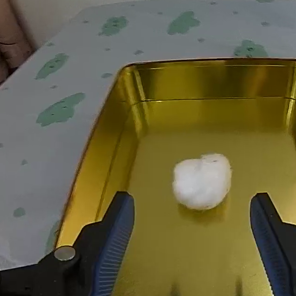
What's the grasp width for the white cotton ball at 202,182? Report lengths in mm.
Answer: To grasp the white cotton ball at 202,182, the gripper must open about 42 millimetres.
which one is more distant the white cotton ball at 202,182 or the gold tin tray at 103,154
Answer: Looking at the white cotton ball at 202,182 and the gold tin tray at 103,154, the one further back is the gold tin tray.
Report the depth value at the bench at 243,23. Report lengths in mm.
Answer: From where the picture was taken, the bench at 243,23 is about 400 millimetres away.
